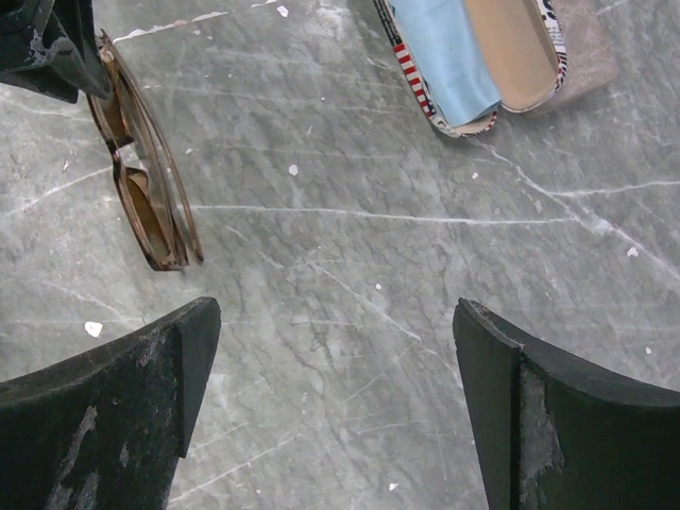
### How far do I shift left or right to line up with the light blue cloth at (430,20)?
Right 0.058 m.

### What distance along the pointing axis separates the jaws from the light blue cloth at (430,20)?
Approx. 0.246 m.

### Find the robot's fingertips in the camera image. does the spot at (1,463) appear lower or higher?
Lower.

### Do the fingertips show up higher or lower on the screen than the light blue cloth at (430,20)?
Lower.

